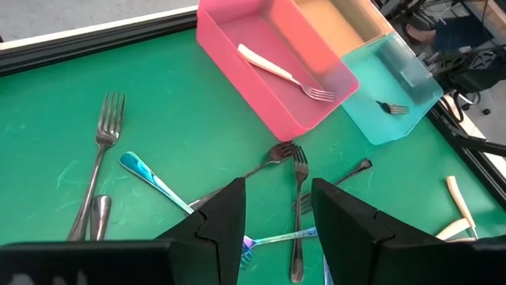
1. Can you tell me the distance from the gripper's fingers to the pink rectangular bin at pixel [261, 88]?
28cm
